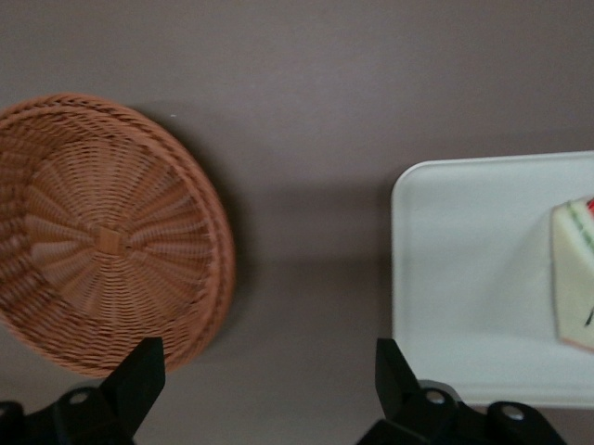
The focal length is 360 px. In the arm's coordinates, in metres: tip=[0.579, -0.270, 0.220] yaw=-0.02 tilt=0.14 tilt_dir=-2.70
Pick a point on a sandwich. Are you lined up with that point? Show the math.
Sandwich: pixel (575, 273)
Spot straight below the gripper: (312, 230)
Gap right in the image: about 0.257 m
Gap up in the image: about -0.039 m
Image right, in the arm's axes = (cos(yaw), sin(yaw)) = (cos(-0.02), sin(-0.02)) = (1.000, -0.020)
Image up, in the arm's axes = (-sin(yaw), cos(yaw)) = (0.020, 1.000)
Move = gap right * image right + gap up * image up = 0.257 * (1.000, -0.020) + (-0.039) * (0.020, 1.000) = (0.256, -0.044) m
New position = tip + move = (0.579, -0.270) + (0.256, -0.044) = (0.835, -0.314) m
Distance to move = sqrt(0.256^2 + (-0.044)^2) = 0.260 m
Lined up (within 0.02 m)? 0.260 >= 0.02, so no
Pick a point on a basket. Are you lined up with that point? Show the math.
Basket: pixel (102, 232)
Spot straight below the gripper: (312, 230)
Gap right in the image: about -0.229 m
Gap up in the image: about -0.003 m
Image right, in the arm's axes = (cos(yaw), sin(yaw)) = (cos(-0.02), sin(-0.02)) = (1.000, -0.020)
Image up, in the arm's axes = (-sin(yaw), cos(yaw)) = (0.020, 1.000)
Move = gap right * image right + gap up * image up = -0.229 * (1.000, -0.020) + (-0.003) * (0.020, 1.000) = (-0.229, 0.002) m
New position = tip + move = (0.579, -0.270) + (-0.229, 0.002) = (0.350, -0.268) m
Distance to move = sqrt((-0.229)^2 + 0.002^2) = 0.229 m
Lined up (within 0.02 m)? 0.229 >= 0.02, so no
